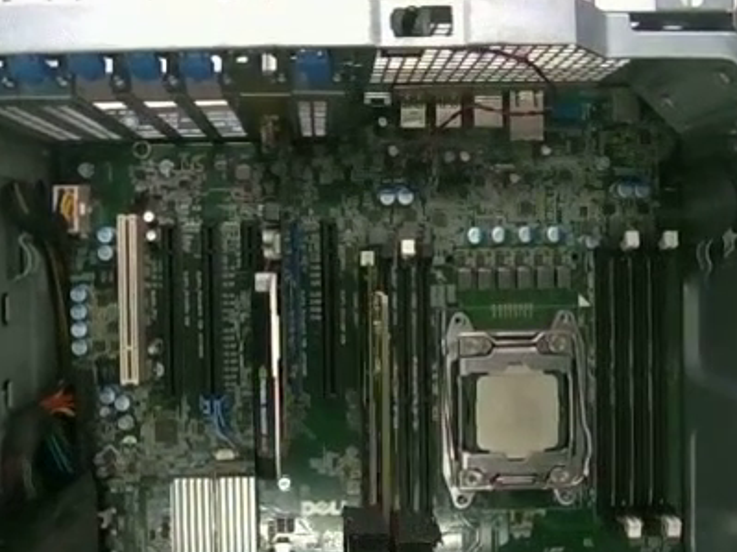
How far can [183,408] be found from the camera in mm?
379

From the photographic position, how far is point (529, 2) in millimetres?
233

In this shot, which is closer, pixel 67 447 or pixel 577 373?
pixel 67 447

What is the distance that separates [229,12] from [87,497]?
0.24 m

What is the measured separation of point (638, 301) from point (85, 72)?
0.29m

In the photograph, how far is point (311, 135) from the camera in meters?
0.37

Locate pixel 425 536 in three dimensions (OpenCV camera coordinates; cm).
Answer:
(1.2, 5.3, 15.0)

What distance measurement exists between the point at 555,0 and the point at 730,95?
0.318ft

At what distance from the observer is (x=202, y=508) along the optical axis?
37.2 cm

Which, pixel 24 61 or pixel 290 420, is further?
pixel 290 420

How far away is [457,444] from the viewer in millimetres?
384

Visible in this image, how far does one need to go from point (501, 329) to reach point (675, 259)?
0.10 m

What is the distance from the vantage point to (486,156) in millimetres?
386

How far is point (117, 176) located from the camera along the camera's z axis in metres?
0.37

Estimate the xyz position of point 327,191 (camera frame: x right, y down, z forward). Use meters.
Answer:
(-0.021, -0.044, 0.381)

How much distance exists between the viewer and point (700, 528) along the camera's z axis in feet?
1.27

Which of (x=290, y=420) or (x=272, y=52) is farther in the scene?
(x=290, y=420)

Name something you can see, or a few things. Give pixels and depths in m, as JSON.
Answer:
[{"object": "ram", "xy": [381, 399], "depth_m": 0.382}, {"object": "CPU socket", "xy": [514, 407], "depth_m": 0.382}]
